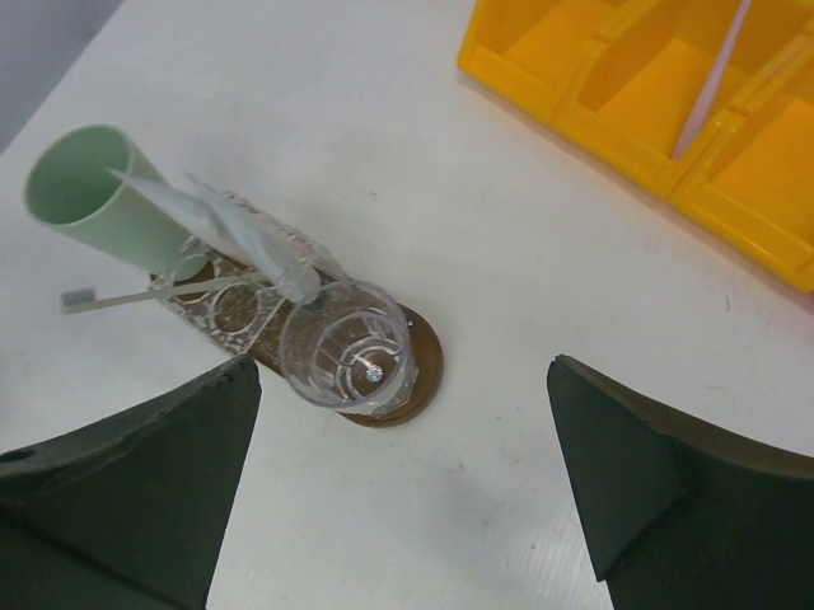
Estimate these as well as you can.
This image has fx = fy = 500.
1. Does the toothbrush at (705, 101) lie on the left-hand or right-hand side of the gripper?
right
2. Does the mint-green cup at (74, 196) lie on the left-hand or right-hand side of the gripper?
left
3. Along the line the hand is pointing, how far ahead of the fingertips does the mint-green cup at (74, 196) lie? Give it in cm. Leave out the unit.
22.8
